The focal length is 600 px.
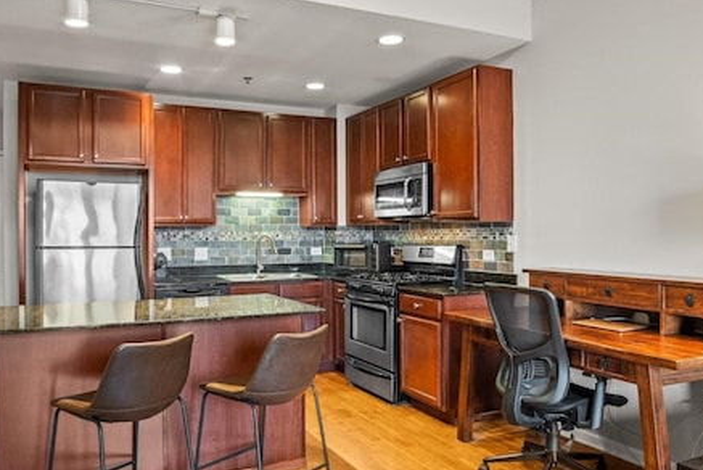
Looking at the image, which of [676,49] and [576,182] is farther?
[576,182]

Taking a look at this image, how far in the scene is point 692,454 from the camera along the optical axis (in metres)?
3.07

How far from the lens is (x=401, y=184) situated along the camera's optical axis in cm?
473

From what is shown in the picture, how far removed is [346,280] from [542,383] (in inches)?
88.8

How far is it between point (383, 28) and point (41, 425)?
279 cm

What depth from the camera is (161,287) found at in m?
4.75

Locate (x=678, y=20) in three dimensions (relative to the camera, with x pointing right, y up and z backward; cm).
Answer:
(163, 108, -314)

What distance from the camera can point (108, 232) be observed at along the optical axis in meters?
4.52

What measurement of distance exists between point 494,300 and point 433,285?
1.33 m

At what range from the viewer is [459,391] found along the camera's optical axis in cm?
379

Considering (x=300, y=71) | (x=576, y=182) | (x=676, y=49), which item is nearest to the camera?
(x=676, y=49)

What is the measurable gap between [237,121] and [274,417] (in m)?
3.04

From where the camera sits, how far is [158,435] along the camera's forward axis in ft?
9.32

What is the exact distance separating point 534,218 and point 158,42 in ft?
8.78

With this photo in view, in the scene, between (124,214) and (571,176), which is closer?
(571,176)

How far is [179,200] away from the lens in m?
5.08

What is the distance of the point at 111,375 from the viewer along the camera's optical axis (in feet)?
7.20

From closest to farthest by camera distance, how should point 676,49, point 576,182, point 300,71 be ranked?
point 676,49
point 576,182
point 300,71

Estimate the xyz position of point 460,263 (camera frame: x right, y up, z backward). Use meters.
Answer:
(0.83, -0.22, -4.70)

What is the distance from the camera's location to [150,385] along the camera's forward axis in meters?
2.30

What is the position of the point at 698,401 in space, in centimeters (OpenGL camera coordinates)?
(168, -81, -305)

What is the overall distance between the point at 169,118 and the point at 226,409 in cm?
294

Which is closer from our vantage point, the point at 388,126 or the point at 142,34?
the point at 142,34
